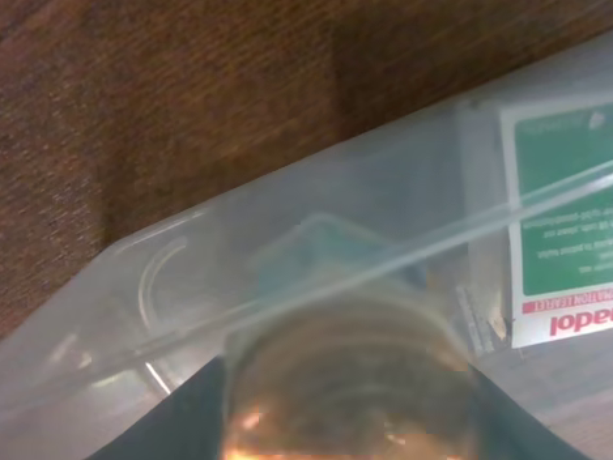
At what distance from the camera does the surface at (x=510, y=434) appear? 6.1 cm
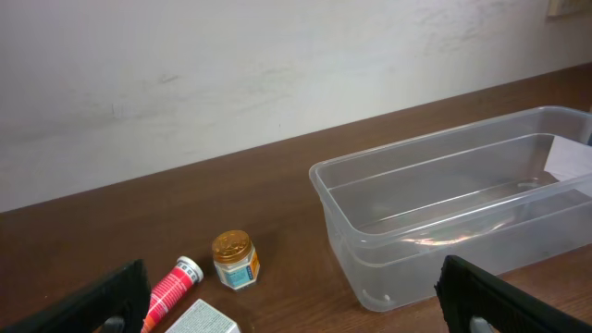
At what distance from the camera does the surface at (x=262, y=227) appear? 40.2 cm
